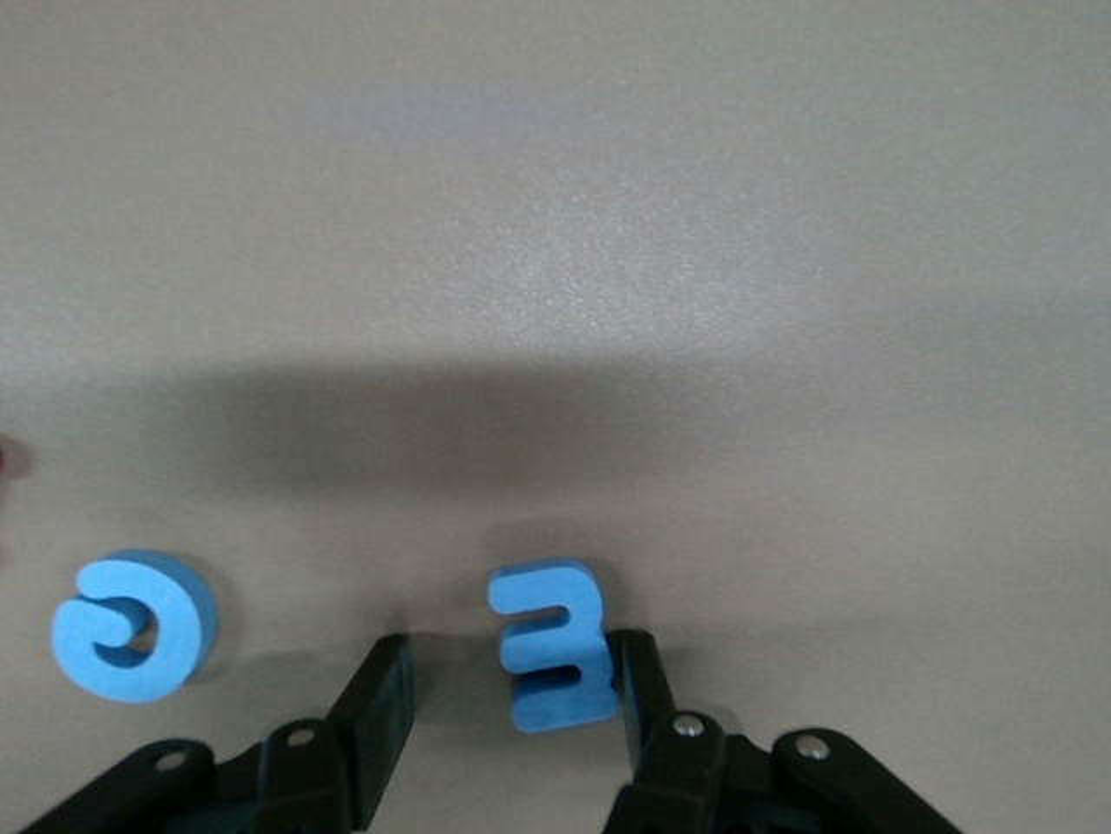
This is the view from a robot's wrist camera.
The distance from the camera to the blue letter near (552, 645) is 5.7 inches.
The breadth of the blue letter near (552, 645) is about 0.9 inches.
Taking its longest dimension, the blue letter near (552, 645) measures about 1.5 inches.
